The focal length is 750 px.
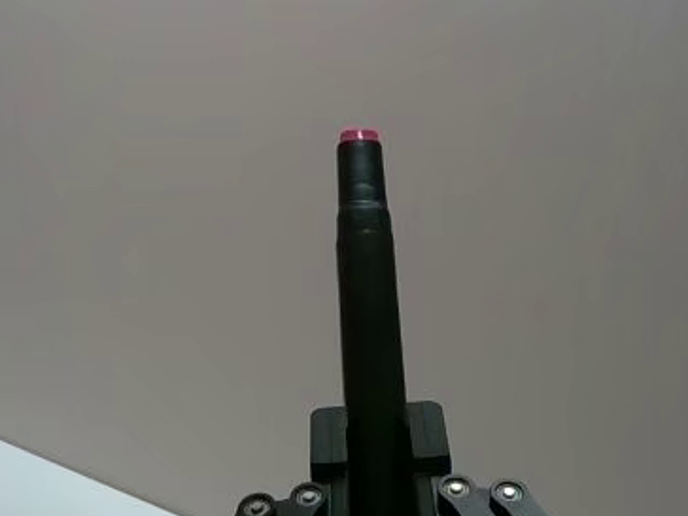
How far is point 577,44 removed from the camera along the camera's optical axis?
1.418ft

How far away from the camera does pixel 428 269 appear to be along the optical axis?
487mm

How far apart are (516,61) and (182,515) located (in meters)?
0.419

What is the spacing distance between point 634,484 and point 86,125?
1.576 feet

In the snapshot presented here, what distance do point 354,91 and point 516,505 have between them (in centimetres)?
39.7

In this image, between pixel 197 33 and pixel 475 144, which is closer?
pixel 475 144

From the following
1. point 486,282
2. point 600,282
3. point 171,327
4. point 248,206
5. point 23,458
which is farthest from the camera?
point 23,458

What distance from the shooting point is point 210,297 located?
56.6 cm

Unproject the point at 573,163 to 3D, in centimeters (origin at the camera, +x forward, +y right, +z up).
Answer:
(43.9, 13.7, 5.7)

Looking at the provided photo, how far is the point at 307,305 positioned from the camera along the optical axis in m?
0.529

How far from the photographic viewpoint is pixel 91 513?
1.896 ft

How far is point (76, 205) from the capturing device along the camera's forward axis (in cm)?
61.7

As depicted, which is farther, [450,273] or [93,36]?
[93,36]

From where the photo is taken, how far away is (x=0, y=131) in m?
0.648

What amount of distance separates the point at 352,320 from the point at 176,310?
438mm

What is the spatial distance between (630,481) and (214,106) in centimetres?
37.6

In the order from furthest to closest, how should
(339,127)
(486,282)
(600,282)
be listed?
1. (339,127)
2. (486,282)
3. (600,282)

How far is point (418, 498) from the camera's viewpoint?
147 millimetres

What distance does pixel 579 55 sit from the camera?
1.418 ft

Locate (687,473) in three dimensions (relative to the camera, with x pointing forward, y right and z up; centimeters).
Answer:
(42.6, 19.5, -12.2)

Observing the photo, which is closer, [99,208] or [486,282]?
[486,282]

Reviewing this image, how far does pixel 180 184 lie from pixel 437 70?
0.219 metres

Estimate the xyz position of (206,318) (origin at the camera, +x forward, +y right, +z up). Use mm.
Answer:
(569, -103, -45)
